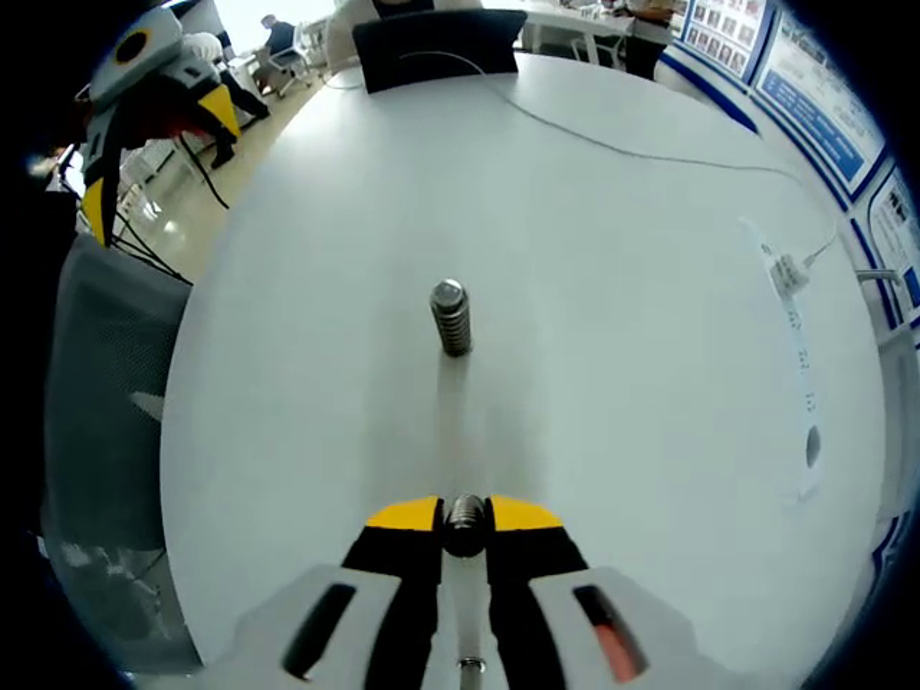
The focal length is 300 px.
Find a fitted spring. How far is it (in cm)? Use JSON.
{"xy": [450, 334], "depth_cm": 13.6}
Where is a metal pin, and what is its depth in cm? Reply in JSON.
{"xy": [466, 526], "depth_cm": 8.7}
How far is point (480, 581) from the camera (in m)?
0.13
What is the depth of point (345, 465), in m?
0.15
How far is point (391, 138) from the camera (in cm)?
23.8
